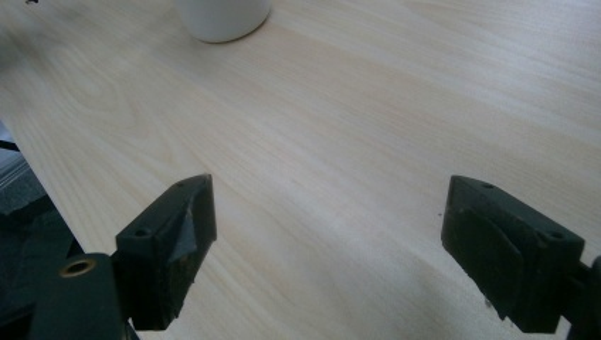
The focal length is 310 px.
> What is the distance between the camera and the point at column 71, row 95?
a: 0.588 metres
b: 0.237 metres
c: 0.151 metres
d: 0.373 metres
b: 0.237 metres
> what depth is the cup at column 223, row 17 at
a: 0.222 metres
b: 0.111 metres
a: 0.222 metres
> i need the depth for the point at column 88, row 138
a: 0.206 metres
b: 0.108 metres
a: 0.206 metres
> How far are the point at column 516, row 274 and the cup at column 223, row 17 from each other?
a: 0.229 metres
b: 0.617 metres
c: 0.376 metres
d: 1.012 metres
a: 0.229 metres
> nearer the camera? the point at column 516, row 274 or the point at column 218, row 131
a: the point at column 218, row 131
b: the point at column 516, row 274
b: the point at column 516, row 274
